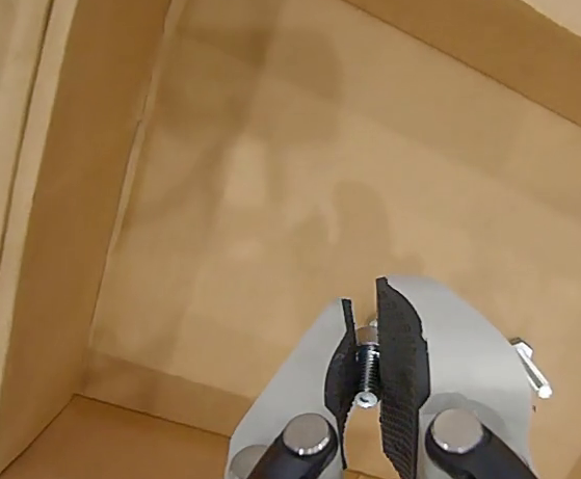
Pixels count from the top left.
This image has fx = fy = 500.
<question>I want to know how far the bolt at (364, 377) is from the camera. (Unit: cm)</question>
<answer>approximately 12.5 centimetres</answer>
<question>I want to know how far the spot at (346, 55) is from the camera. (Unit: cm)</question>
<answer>approximately 20.9 centimetres</answer>
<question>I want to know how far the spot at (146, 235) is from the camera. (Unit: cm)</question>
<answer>approximately 23.4 centimetres</answer>
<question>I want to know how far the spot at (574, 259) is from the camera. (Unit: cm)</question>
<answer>approximately 21.7 centimetres</answer>
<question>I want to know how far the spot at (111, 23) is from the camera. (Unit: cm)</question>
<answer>approximately 17.4 centimetres</answer>
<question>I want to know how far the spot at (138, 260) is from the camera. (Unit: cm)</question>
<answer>approximately 23.7 centimetres</answer>
